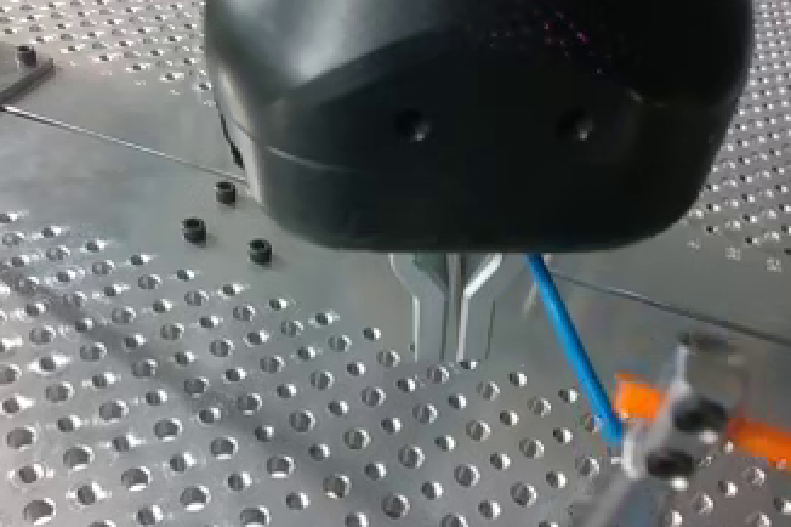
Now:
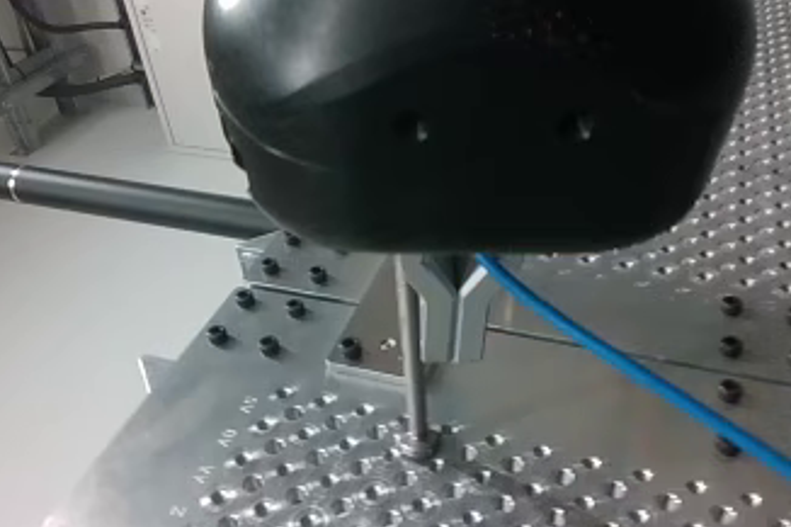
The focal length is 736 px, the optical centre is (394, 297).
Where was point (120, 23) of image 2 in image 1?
out of view
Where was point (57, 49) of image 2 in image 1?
out of view
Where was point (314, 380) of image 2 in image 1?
out of view
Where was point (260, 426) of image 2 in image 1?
out of view
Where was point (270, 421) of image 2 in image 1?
out of view
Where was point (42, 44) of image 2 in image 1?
out of view
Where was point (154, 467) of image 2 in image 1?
out of view
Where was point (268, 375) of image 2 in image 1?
out of view
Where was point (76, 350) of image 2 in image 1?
out of view
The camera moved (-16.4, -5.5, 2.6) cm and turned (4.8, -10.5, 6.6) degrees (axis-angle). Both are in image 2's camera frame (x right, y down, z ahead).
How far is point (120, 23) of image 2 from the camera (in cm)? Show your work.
In image 1: out of view, so can't triangulate
Depth ≈ 203.5 cm
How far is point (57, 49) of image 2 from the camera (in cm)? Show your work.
In image 1: out of view, so can't triangulate
Depth ≈ 209.7 cm
